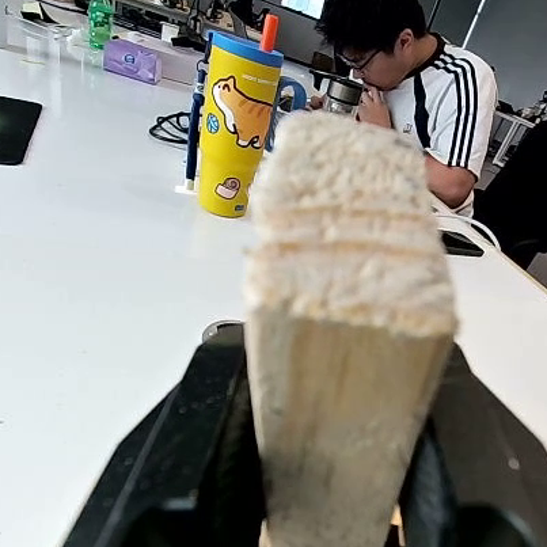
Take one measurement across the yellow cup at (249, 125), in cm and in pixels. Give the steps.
Physical span ~ 20.6 cm
Edges: (236, 216), (261, 50)
Apparent span = sqrt((261 - 236)**2 + (216 - 50)**2) = 168 px
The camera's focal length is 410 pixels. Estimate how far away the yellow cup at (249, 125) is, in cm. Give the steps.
Distance from the camera = focal length * physical span / apparent span = 410 * 20.6 / 168 = 50.3 cm
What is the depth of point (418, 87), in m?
1.097
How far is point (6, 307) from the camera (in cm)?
32.3
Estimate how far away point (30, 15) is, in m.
1.193
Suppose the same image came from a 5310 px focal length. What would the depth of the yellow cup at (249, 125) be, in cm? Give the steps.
Distance from the camera = focal length * physical span / apparent span = 5310 * 20.6 / 168 = 651.1 cm
